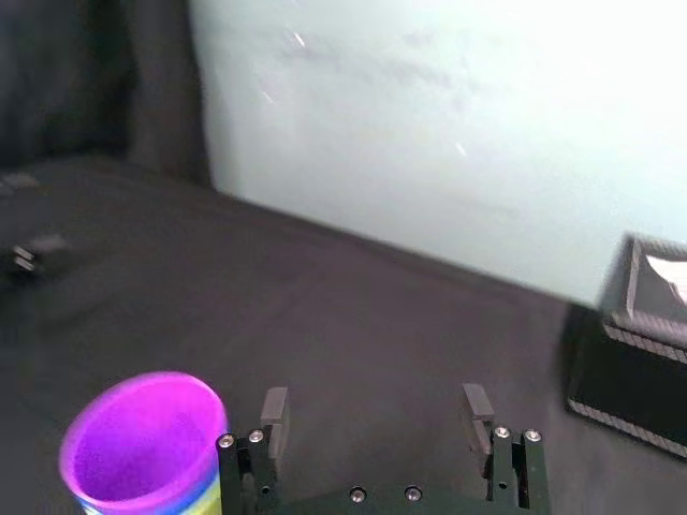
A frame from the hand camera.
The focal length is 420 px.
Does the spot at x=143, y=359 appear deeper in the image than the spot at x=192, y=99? no
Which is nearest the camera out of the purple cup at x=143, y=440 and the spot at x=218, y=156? the purple cup at x=143, y=440
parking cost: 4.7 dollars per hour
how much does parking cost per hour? parking costs 4.7 dollars per hour.
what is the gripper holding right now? nothing, it's empty
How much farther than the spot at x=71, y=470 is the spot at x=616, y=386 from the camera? roughly 110 mm
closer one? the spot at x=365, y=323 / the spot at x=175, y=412 the spot at x=175, y=412
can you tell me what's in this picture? a robot gripper is open over a dark cloth-covered surface, with a purple cup on the left, a black box on the right and a pale panel behind.
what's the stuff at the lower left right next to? the gripper's left finger
